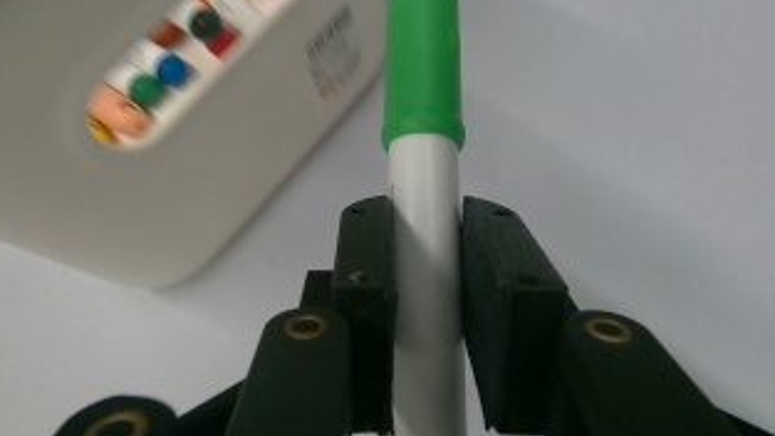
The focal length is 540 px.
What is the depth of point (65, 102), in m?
0.13
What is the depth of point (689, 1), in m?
0.24
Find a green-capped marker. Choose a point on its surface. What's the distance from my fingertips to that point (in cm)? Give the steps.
Where the fingertips would meet: at (413, 232), depth ≈ 11.2 cm
Green-capped marker: at (424, 110), depth ≈ 11.2 cm
Forward = object depth - fingertip depth = 11.2 - 11.2 = 0.0 cm
Right of the fingertips ≈ 0.2 cm
Down from the fingertips ≈ -2.5 cm
Total distance = √(forward² + right² + down²) = √(0.0² + 0.2² + (-2.5)²) = 2.5 cm
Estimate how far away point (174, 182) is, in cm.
17.5
